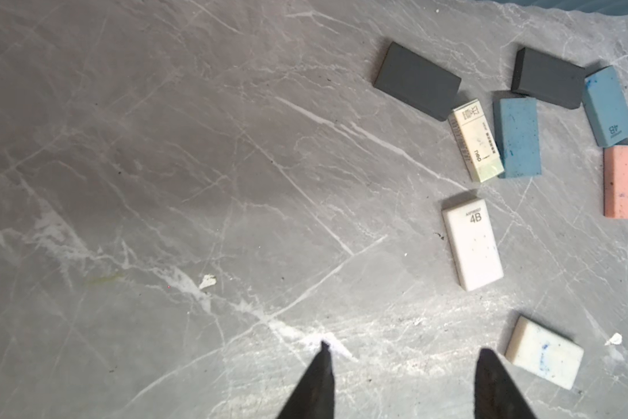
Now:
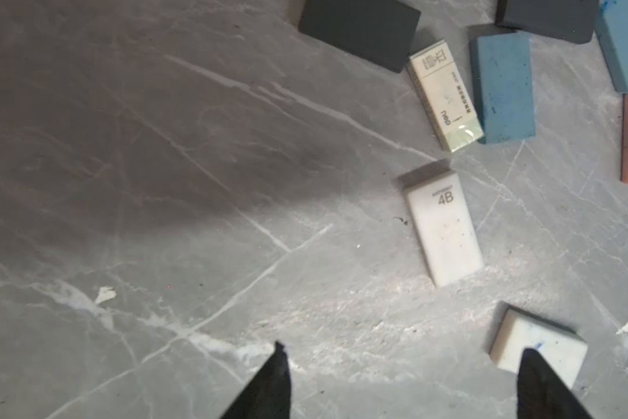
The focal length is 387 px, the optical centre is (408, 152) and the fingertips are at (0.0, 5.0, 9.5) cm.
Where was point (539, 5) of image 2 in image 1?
[542, 79]
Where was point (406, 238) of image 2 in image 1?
[442, 250]
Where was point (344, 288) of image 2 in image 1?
[392, 288]
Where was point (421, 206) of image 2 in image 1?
[457, 223]
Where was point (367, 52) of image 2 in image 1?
[421, 104]
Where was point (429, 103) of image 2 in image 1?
[466, 144]
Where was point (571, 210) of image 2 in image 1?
[567, 236]
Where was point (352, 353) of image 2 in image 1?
[396, 346]
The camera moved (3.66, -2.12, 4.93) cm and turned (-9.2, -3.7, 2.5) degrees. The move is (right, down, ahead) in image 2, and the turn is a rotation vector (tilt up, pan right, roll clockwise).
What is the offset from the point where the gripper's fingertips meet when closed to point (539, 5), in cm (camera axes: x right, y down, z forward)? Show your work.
In image 1: (542, 79)
Lens distortion: small
With the camera's turn undone = (542, 79) rotated by (9.2, 3.7, -2.5) degrees = (573, 2)
Parallax in x = 573 - 539 = 34 px
Pixels from centre = 573 - 408 = 165 px
Depth = (focal length * move right - pixels from centre * move ahead) / parallax = (387 * 3.66 - 165 * 4.93) / 34 = (1416.42 - 813.45) / 34 = 602.97 / 34 = 17.7 cm
Right of the camera ~ 6.0 cm
Down from the camera ~ -6.3 cm
Offset = (right, down, depth) - fingertips = (6.0, -6.3, 17.7) - (0.0, 5.0, 9.5) = (6.0, -11.3, 8.2) cm
Between the fingers? no
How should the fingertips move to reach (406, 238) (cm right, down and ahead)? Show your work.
In image 1: (442, 250)
Lens distortion: small
With the camera's turn undone = (442, 250) rotated by (9.2, 3.7, -2.5) degrees = (469, 184)
Parallax in x = 469 - 406 = 63 px
Pixels from centre = 469 - 408 = 61 px
Depth = (focal length * move right - pixels from centre * move ahead) / parallax = (387 * 3.66 - 61 * 4.93) / 63 = (1416.42 - 300.73) / 63 = 1115.69 / 63 = 17.7 cm
Right of the camera ~ -0.1 cm
Down from the camera ~ 3.7 cm
Offset = (right, down, depth) - fingertips = (-0.1, 3.7, 17.7) - (0.0, 5.0, 9.5) = (-0.1, -1.3, 8.2) cm
Between the fingers? no
